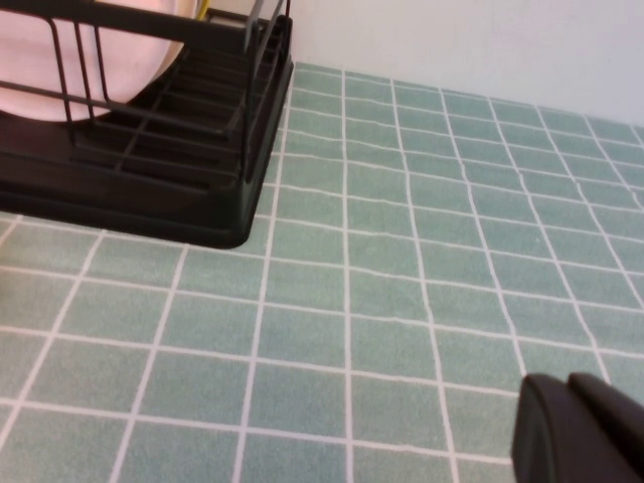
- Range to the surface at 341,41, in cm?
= 46.2
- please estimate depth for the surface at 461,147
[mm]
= 423
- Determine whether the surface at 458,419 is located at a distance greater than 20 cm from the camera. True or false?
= True.
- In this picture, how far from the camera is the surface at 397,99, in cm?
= 45.8
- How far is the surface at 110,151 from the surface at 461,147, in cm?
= 23.3
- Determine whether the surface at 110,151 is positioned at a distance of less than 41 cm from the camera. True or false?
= True.
